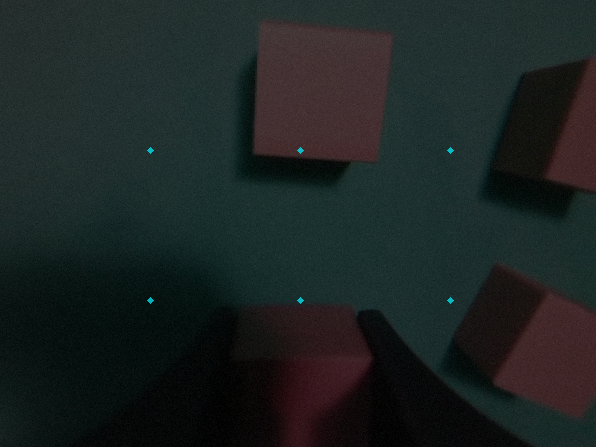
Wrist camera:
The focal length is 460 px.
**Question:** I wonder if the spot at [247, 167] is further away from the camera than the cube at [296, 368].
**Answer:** yes

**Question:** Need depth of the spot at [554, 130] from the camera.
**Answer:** ~4.9 inches

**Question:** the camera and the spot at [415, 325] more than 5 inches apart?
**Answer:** yes

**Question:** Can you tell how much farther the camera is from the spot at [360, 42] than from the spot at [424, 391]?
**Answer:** ~1.4 inches

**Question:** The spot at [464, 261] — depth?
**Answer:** ~6.2 inches

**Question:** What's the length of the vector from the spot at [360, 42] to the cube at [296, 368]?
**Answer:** ~3.0 inches

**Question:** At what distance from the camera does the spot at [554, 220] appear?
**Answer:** ~6.2 inches

